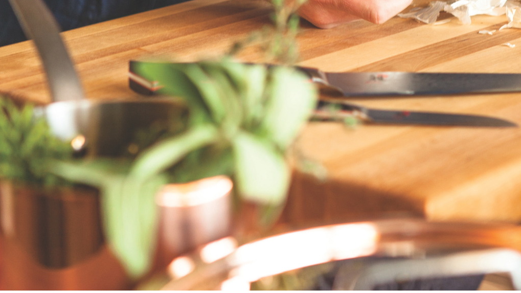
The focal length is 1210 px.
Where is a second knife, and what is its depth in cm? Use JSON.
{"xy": [405, 117], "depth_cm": 75.6}
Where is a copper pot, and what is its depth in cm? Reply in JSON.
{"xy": [76, 234], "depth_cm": 55.7}
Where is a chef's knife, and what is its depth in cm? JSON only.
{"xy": [447, 83], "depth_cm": 83.1}
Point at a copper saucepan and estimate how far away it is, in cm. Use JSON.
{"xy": [59, 63], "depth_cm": 66.8}
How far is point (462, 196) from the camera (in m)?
0.674
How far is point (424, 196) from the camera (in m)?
0.666
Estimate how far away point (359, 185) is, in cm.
68.4
